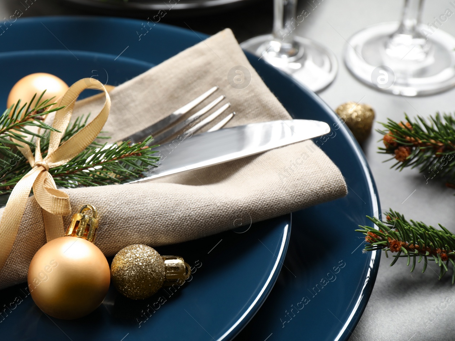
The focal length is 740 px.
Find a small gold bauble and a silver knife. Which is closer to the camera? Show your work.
Small gold bauble: pixel (68, 277), depth ≈ 29.8 cm
Silver knife: pixel (230, 145), depth ≈ 35.9 cm
Depths: 29.8 < 35.9
Closer to the camera: small gold bauble
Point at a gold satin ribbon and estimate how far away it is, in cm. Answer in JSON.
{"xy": [40, 190], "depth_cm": 32.4}
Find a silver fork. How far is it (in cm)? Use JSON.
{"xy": [177, 115], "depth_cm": 39.0}
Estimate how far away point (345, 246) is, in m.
0.34
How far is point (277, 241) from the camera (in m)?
0.33
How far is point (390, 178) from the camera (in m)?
0.41
